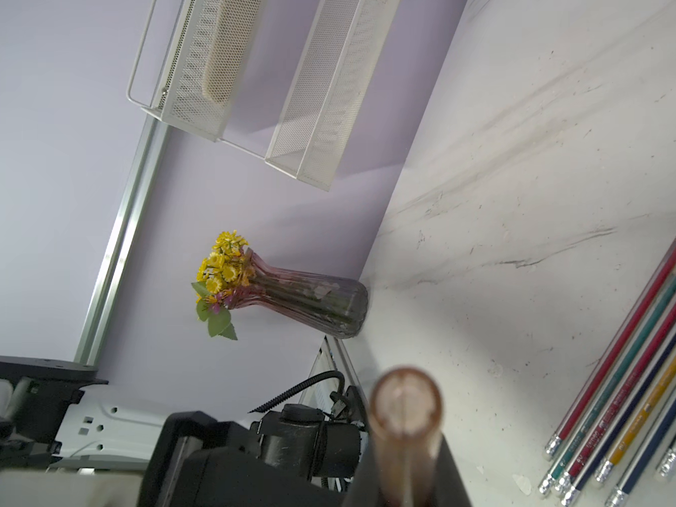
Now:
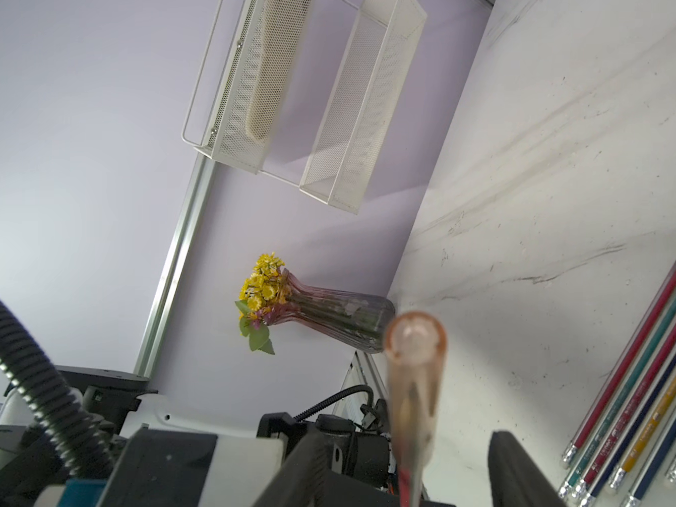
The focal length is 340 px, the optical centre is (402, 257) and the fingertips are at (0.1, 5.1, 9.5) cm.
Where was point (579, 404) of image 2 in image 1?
[565, 394]
